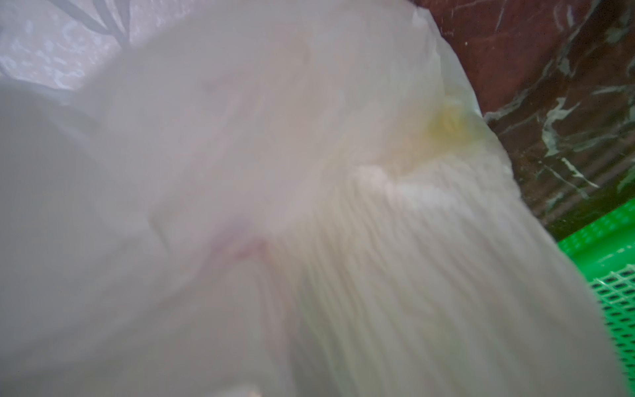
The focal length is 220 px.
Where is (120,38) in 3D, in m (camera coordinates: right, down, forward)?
(-0.241, -0.192, 0.284)

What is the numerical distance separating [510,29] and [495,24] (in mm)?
11

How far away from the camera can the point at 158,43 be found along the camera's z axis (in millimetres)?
298

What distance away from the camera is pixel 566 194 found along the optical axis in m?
0.19

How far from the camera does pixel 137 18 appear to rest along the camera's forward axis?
0.28 m

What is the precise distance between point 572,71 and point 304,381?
0.26 metres

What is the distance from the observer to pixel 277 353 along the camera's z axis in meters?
0.14

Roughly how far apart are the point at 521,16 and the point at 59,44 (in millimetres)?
446

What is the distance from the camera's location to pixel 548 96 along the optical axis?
0.17 m

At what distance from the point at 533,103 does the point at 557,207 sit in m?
0.09

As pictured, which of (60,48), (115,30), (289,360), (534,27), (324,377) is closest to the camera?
(289,360)

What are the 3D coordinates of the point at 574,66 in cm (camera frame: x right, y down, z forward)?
(18.6, -8.8, 15.7)

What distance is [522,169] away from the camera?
0.652 feet

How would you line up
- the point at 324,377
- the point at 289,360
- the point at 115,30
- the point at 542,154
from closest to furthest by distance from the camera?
1. the point at 289,360
2. the point at 324,377
3. the point at 542,154
4. the point at 115,30

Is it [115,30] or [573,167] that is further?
[115,30]

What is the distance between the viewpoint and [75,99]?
0.915 ft

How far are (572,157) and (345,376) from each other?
241mm

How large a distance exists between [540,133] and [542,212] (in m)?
0.07

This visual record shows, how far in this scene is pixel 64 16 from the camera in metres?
0.24

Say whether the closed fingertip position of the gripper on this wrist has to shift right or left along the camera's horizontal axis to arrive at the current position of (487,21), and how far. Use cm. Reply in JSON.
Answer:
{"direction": "right", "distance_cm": 13.8}

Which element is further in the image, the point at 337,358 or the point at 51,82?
the point at 51,82

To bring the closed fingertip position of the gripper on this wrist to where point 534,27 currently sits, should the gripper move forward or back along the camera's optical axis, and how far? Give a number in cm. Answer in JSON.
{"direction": "forward", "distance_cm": 6.5}

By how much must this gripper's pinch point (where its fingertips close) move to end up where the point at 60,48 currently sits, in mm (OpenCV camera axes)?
(-284, -211, 157)

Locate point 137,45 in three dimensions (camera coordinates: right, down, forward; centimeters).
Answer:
(-23.2, -19.3, 29.8)

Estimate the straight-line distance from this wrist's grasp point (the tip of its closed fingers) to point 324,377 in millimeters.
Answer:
44

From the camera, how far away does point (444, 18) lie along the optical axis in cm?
18.8

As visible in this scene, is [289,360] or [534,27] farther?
[534,27]
